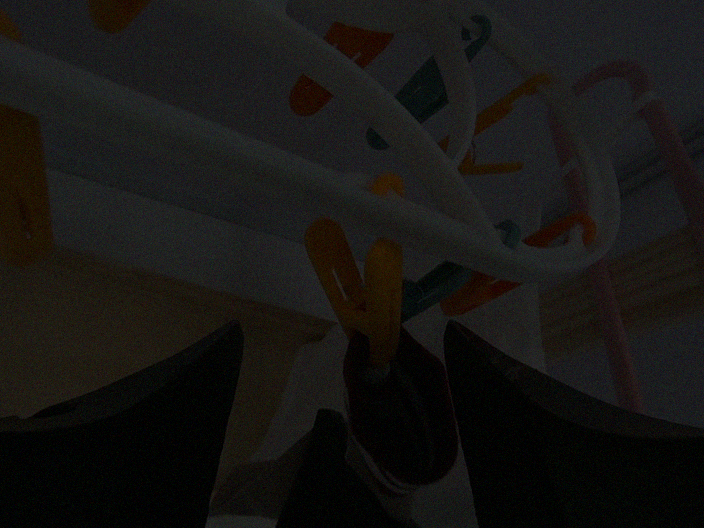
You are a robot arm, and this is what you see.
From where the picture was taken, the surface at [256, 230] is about 67.2 cm away.
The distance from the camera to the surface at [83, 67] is 46.2 cm.
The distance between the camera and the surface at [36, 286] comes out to 47.2 cm.
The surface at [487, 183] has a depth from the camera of 65.4 cm.
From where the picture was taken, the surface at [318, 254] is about 13.8 cm away.
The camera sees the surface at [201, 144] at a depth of 9.1 cm.
